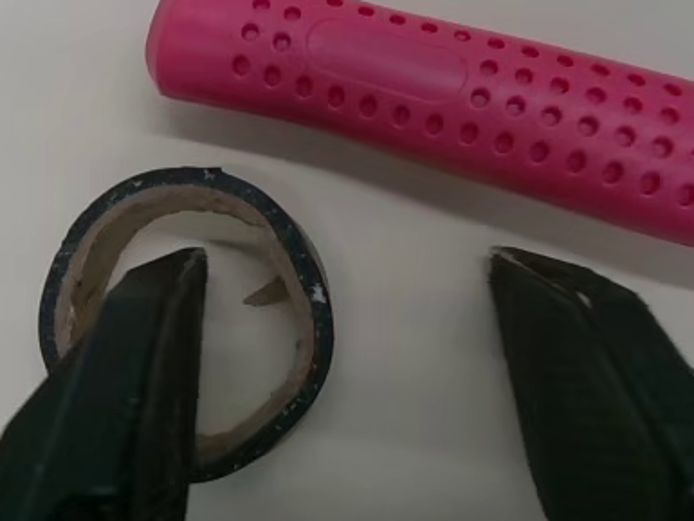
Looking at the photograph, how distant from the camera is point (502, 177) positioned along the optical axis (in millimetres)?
99

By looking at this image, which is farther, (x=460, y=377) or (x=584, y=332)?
(x=460, y=377)

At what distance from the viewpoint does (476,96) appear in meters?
0.097

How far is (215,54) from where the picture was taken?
0.320ft

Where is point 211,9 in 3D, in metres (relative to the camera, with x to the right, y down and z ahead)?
(-0.019, -0.036, 0.097)

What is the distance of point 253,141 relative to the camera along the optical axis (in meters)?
0.110

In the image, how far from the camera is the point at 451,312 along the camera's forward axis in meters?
0.107

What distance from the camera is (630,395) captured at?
0.068 meters

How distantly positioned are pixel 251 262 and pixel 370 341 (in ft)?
0.069

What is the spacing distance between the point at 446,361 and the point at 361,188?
1.12 inches

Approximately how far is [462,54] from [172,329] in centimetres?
5.3

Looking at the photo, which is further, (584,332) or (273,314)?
(273,314)

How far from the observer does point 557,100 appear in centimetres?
9.5

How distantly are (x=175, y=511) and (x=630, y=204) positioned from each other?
0.223ft

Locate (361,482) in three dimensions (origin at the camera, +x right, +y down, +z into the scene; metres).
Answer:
(0.002, 0.030, 0.101)

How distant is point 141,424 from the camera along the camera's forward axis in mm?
64

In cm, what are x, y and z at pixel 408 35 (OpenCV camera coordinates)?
(0.8, -3.1, 9.8)

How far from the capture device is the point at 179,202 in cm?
10.5

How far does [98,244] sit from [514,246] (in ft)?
0.205

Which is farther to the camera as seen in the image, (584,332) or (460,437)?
(460,437)

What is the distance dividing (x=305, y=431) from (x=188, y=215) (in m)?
0.036
